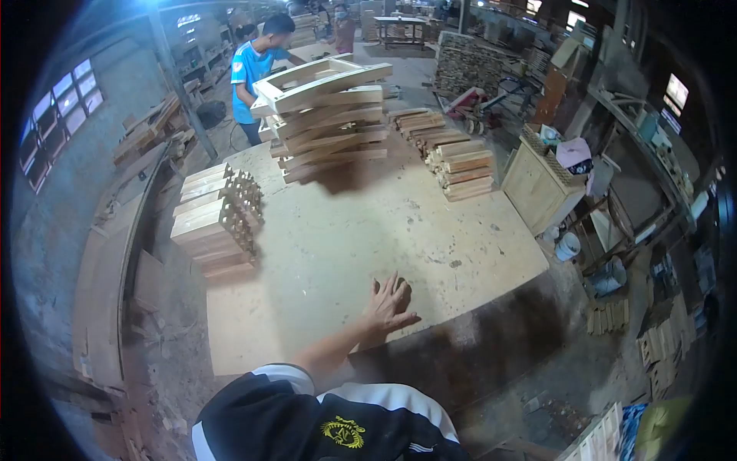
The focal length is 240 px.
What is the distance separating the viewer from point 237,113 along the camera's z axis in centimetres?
127.3

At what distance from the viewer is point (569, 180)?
44.26 inches

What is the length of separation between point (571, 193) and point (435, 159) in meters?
1.175

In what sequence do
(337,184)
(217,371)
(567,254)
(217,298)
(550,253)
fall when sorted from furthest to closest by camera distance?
(550,253), (567,254), (337,184), (217,298), (217,371)

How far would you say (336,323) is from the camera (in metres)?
0.647

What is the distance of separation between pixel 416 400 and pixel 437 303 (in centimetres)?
34.6

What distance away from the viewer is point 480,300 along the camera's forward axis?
2.152ft

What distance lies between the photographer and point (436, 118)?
102.5cm

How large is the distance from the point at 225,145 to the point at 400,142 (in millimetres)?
2389

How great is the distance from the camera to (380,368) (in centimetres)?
118.1

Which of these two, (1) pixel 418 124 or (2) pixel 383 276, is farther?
(1) pixel 418 124

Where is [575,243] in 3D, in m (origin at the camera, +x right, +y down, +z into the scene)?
(1.705, 0.078, 1.425)

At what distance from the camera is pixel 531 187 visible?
5.020 ft

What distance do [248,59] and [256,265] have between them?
1194mm

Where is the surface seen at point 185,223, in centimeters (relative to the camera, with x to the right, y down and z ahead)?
(-58.1, -3.2, 56.7)

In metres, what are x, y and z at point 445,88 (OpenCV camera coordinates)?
(0.954, -1.883, 2.529)

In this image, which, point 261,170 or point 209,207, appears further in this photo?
point 261,170

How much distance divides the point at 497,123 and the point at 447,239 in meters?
2.604

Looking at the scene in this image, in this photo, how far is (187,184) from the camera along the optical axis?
0.651 metres

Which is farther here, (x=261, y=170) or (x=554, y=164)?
(x=554, y=164)

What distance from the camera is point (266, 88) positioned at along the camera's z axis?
618 mm

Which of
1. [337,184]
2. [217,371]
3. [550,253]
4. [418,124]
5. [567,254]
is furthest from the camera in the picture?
[550,253]

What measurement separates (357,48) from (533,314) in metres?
5.292
